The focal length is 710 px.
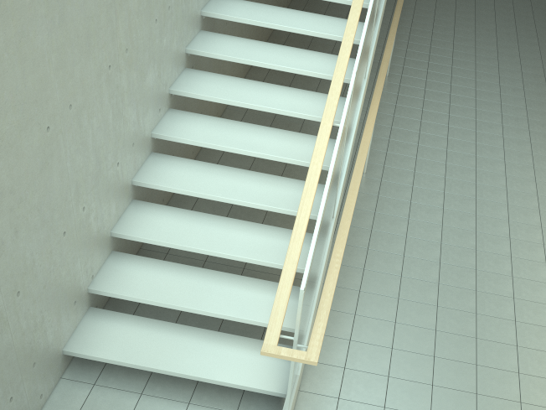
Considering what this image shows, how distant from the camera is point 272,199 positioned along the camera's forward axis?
5664 millimetres

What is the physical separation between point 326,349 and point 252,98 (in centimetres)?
229

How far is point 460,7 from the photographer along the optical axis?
41.9 feet

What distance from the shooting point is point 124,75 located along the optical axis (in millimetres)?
5355

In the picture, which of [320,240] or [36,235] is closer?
[36,235]

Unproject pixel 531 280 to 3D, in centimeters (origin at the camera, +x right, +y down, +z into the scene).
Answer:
(226, 63, 620)

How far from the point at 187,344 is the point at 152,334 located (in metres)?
0.25

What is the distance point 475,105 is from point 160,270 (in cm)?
555

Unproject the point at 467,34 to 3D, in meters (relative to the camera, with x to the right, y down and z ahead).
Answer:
(2.93, -2.43, 11.69)

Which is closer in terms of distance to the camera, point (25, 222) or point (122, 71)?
point (25, 222)

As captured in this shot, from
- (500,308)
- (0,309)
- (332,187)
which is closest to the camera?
(0,309)

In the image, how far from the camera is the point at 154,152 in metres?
6.20

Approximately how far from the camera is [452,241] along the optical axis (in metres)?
6.63

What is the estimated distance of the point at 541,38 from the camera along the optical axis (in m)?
11.9

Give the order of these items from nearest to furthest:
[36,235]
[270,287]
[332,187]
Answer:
[36,235] → [332,187] → [270,287]

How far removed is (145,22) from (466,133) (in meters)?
4.35

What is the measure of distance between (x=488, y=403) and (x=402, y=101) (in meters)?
5.16

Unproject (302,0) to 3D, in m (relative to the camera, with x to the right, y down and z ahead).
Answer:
(0.48, -2.95, 12.19)

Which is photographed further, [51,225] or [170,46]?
[170,46]

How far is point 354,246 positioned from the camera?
641cm

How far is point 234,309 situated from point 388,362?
1199mm

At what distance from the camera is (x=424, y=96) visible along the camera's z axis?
9.50 meters

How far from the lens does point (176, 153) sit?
6.84m
